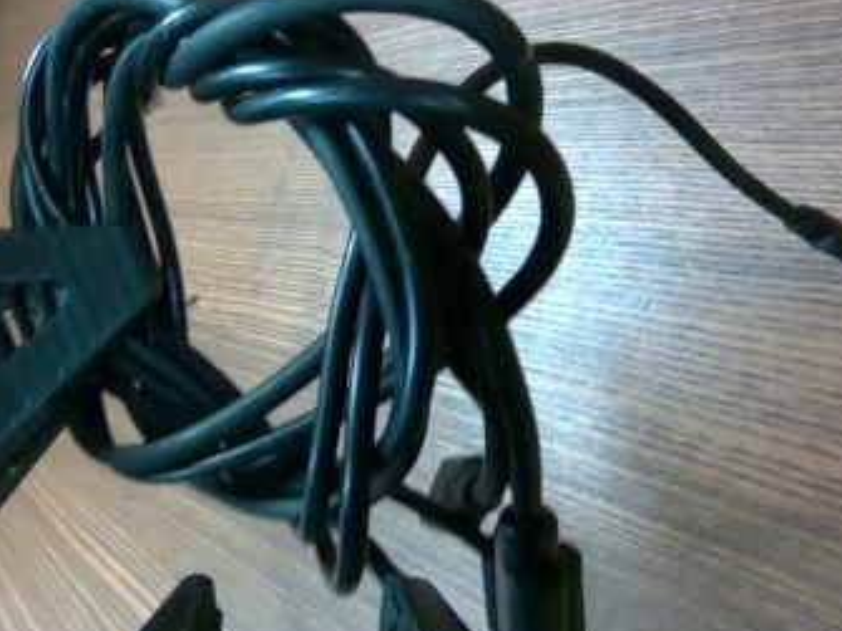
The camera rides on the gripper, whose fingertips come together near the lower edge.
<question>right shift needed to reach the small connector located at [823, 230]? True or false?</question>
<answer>True</answer>
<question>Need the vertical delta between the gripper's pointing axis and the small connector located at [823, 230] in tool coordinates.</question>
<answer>Up 0.4in</answer>
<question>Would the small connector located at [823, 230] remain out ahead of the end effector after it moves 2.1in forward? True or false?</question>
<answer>True</answer>
